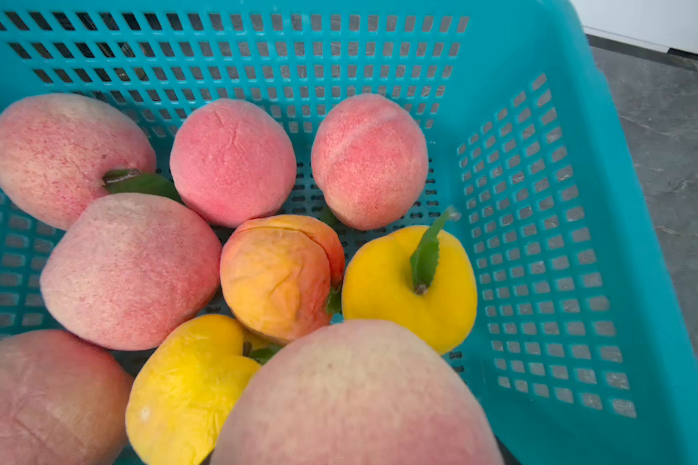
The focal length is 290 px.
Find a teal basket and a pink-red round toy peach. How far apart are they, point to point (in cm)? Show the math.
Teal basket: at (574, 361), depth ≈ 14.7 cm
Pink-red round toy peach: at (233, 155), depth ≈ 15.6 cm
Gap across the image ≈ 20.3 cm
Depth gap = 15.6 - 14.7 = 0.9 cm
Straight-line distance = √(gap across the image² + depth gap²) = √(20.3² + 0.9²) = 20.3 cm
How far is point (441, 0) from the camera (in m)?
0.156
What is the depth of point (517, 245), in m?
0.180
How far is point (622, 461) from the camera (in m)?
0.122
